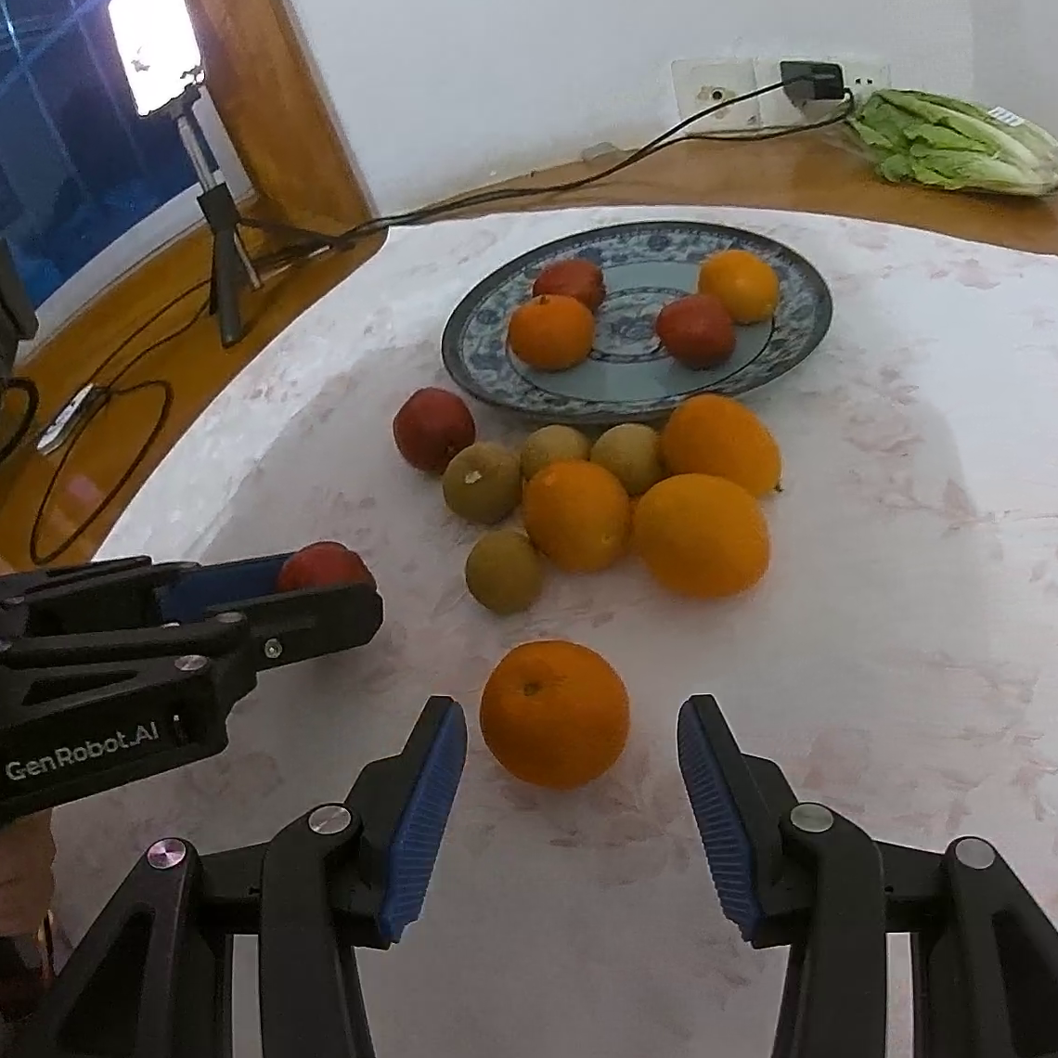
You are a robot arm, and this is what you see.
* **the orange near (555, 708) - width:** 34 mm
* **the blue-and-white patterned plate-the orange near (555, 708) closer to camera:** the orange
